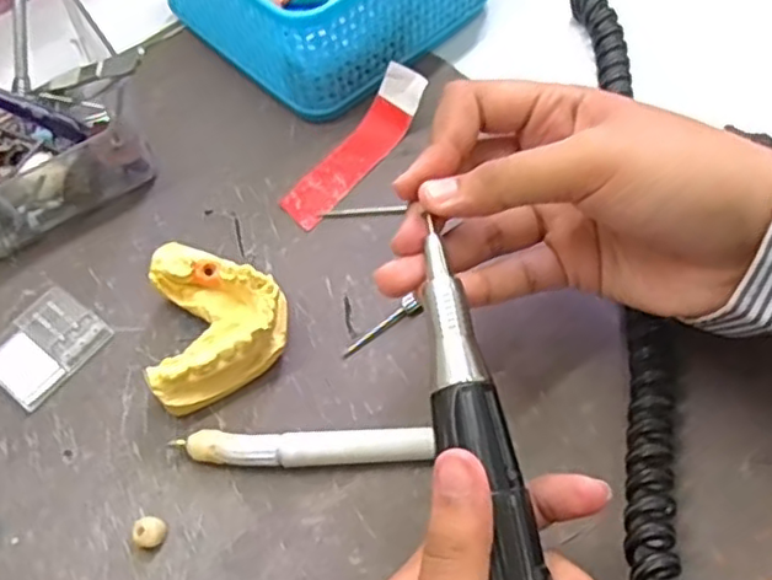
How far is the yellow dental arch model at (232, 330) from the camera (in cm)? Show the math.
Endpoints: (180, 242), (180, 416)
True size ≈ 6.8 cm
Apparent size = 416 − 242 = 174 px
Focal length ≈ 760 px
Distance from the camera = focal length × true size / apparent size = 760 × 6.8 / 174 = 29.7 cm
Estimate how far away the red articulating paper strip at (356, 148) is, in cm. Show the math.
Endpoints: (419, 73), (298, 225)
True size ≈ 8.7 cm
Apparent size = √((419 − 298)² + (225 − 73)²) = 194 px
Distance from the camera = focal length × true size / apparent size = 760 × 8.7 / 194 = 34.1 cm
